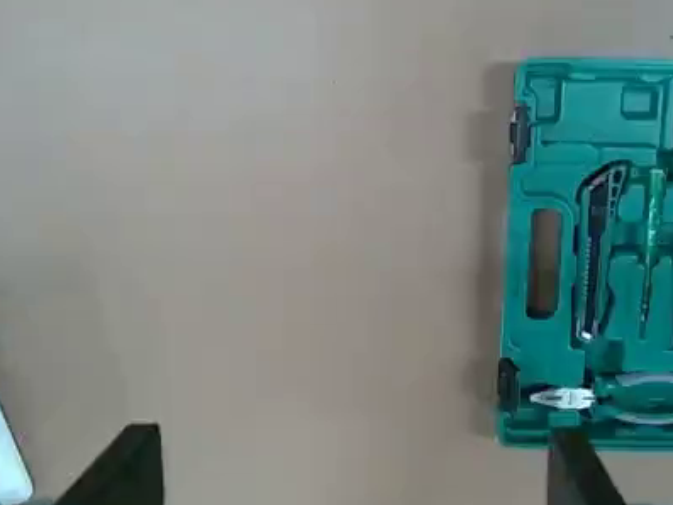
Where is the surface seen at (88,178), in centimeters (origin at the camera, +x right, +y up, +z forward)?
(-22.5, 6.8, 62.1)

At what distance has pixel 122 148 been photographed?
2.003 ft

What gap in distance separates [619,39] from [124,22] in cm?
43.3

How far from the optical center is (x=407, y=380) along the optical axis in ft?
2.080

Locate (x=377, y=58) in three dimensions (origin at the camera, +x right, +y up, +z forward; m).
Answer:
(0.036, 0.170, 0.568)

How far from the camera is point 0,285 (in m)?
0.654

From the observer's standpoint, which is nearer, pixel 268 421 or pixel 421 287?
pixel 421 287

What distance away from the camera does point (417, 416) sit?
0.641 m

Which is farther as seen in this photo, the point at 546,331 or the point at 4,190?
the point at 4,190

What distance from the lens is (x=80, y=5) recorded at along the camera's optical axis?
586 millimetres

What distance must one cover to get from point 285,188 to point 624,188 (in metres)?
0.301

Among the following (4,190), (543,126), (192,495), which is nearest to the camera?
(543,126)

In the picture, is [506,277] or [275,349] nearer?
[506,277]

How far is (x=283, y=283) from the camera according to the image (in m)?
0.624

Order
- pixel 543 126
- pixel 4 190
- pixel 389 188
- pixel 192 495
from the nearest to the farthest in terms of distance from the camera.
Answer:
pixel 543 126 < pixel 389 188 < pixel 4 190 < pixel 192 495

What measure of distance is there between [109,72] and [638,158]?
47.3 cm

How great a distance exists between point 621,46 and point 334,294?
33.8 centimetres

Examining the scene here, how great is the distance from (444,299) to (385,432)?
14.7 cm

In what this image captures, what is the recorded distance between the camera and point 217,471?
2.219 ft

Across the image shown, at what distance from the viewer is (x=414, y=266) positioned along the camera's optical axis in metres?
0.608

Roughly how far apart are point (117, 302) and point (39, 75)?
21.8 cm

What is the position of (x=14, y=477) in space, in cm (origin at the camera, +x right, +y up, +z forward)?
(-31.6, -22.1, 68.4)

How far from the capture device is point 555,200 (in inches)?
22.06
